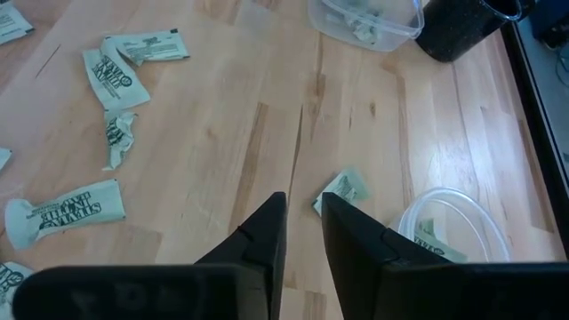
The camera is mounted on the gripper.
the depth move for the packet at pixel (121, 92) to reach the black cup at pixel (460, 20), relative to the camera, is farther
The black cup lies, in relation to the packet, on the right side of it in the image.
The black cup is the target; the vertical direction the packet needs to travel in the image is up.
